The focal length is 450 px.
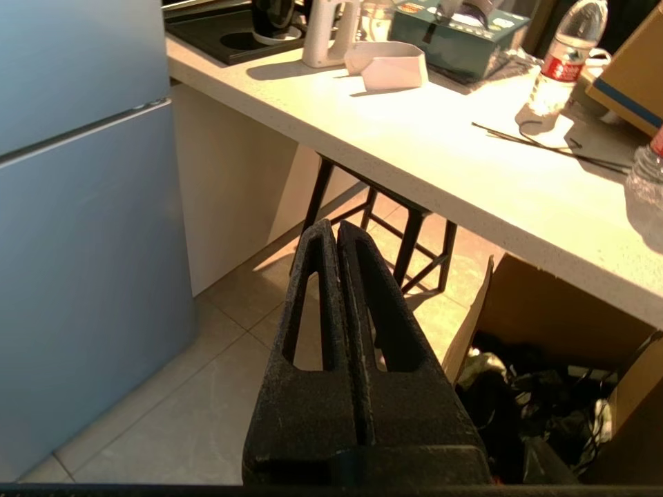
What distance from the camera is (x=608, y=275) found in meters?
0.529

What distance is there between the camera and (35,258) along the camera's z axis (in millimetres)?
724

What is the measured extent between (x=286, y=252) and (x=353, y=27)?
893 mm

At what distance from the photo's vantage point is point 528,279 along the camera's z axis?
3.866 ft

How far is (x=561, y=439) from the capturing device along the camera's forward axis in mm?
1169

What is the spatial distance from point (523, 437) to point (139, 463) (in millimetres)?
961

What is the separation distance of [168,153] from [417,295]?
99.6 cm

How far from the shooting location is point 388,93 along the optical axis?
0.796 metres

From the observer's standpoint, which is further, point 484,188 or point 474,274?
point 474,274

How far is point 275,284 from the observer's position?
1487 millimetres

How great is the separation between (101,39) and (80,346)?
2.050 feet

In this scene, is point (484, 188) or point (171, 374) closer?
point (484, 188)

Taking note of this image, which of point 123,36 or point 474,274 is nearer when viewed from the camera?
point 123,36

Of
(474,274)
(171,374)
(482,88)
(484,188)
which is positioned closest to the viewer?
(484,188)

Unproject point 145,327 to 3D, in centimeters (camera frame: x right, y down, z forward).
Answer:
(-46.1, 19.5, 106.0)

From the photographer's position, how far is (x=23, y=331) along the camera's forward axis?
775 millimetres

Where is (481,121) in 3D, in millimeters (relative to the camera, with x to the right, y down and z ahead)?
(245, -209, 754)

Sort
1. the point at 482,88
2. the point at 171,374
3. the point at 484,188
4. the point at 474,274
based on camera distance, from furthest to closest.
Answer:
the point at 474,274, the point at 171,374, the point at 482,88, the point at 484,188

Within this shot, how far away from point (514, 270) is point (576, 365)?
1.010ft

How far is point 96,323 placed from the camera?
0.915 metres

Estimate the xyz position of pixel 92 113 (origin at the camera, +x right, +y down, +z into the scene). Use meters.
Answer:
(-0.385, -0.217, 0.682)

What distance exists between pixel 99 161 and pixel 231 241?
0.602m

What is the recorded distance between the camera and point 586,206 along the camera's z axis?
0.617 meters
